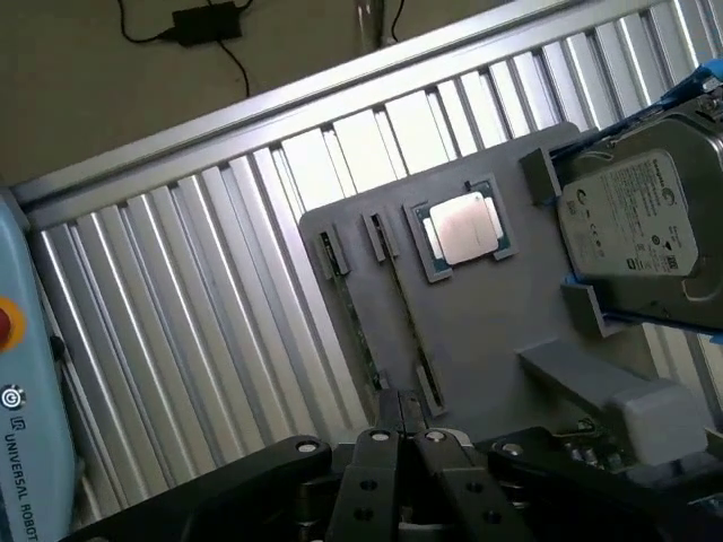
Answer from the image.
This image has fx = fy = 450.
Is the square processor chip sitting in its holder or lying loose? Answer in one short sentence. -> The processor chip is sitting in its holder.
i need the depth for the ribbed aluminium tabletop located at (205,317)
[inches] Digits only. -> 12.9
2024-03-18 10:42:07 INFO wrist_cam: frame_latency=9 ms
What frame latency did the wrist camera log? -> 9 ms
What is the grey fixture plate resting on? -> the ribbed metal tabletop
distance from camera to the ram located at (358,330) (inches)? Digits only. -> 12.2
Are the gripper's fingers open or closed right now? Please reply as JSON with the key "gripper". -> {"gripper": "closed"}
Compared with the grey fixture plate located at (486,328), is the hard drive located at (638,220) closer to the camera? Yes or no? -> Yes.
